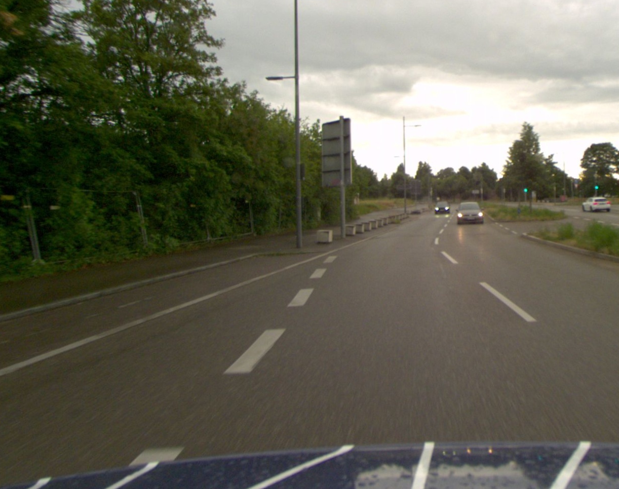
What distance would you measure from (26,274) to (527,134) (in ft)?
102

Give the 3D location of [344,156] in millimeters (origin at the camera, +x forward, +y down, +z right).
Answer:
(21196, -4043, 1764)

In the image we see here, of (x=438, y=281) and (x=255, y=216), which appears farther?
(x=255, y=216)

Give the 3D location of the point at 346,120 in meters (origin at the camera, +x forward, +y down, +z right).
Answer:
(21.15, -5.70, 1.85)

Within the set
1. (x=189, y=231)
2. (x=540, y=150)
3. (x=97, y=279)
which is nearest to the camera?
(x=97, y=279)

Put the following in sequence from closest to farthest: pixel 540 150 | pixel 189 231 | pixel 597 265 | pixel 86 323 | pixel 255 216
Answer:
pixel 86 323
pixel 597 265
pixel 189 231
pixel 255 216
pixel 540 150

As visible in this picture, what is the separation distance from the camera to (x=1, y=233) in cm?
1217

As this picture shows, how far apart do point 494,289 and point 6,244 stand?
10.4 metres

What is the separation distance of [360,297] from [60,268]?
8035mm

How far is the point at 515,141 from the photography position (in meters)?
38.4

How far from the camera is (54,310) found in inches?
347

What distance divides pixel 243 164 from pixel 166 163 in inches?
112

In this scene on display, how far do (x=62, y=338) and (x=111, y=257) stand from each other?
7.22 m

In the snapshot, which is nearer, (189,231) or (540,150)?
(189,231)

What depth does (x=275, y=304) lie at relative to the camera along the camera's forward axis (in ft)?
28.3

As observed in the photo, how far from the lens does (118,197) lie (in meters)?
14.5

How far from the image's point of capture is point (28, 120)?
1326cm

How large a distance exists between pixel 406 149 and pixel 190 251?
1289 inches

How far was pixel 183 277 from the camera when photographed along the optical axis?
12.0 m

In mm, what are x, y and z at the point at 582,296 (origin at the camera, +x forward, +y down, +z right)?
(6993, 928, 4603)

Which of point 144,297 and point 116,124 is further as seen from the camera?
point 116,124

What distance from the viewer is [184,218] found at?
705 inches

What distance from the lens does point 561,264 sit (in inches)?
408
